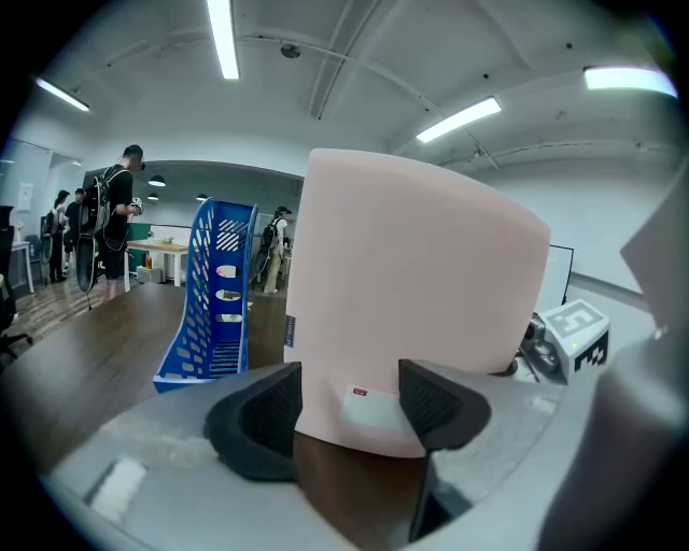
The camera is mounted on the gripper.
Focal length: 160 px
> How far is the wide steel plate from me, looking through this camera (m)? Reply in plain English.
This image doesn't seem to have a wide steel plate in it.
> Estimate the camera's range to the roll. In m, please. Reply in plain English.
I'd need a view that shows the roll, and this one doesn't.
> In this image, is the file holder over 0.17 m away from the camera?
Yes
